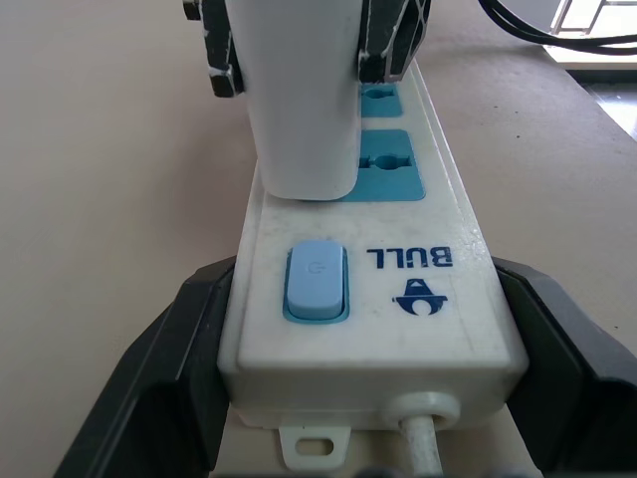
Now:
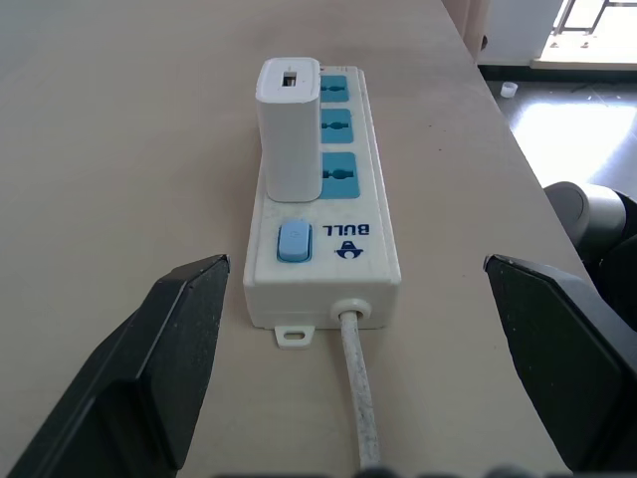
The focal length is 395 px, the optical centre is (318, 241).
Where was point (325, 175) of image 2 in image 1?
[365, 164]
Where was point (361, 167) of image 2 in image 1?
[421, 151]
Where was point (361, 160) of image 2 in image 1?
[420, 141]
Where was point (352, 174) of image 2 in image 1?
[409, 162]
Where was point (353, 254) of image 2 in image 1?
[429, 306]
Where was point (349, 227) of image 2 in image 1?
[415, 252]
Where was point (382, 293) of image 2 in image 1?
[488, 384]
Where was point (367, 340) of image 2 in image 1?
[444, 451]
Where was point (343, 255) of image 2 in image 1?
[411, 308]
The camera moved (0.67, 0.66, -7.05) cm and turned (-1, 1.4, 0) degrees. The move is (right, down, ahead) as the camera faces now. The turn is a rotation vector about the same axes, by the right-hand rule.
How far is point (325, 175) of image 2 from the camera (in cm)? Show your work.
Same point in image 1: (365, 164)
Lens distortion: small
Without the rotation = (365, 164) rotated by (1, -1.4, 0) degrees = (355, 157)
Parallax in x = 355 − 325 = 30 px
Pixels from centre = 355 − 318 = 37 px
Depth = (focal length × move right − pixels from centre × move ahead) ÷ parallax = (395 × 0.67 − 37 × (-7.05)) ÷ 30 = (264.65 − (-260.85)) ÷ 30 = 525.5 ÷ 30 = 17.5 cm
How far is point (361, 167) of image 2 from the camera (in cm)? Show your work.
Same point in image 1: (421, 151)
Lens distortion: small
Without the rotation = (421, 151) rotated by (1, -1.4, 0) degrees = (411, 144)
Parallax in x = 411 − 361 = 50 px
Pixels from centre = 411 − 318 = 93 px
Depth = (focal length × move right − pixels from centre × move ahead) ÷ parallax = (395 × 0.67 − 93 × (-7.05)) ÷ 50 = (264.65 − (-655.65)) ÷ 50 = 920.3 ÷ 50 = 18.4 cm
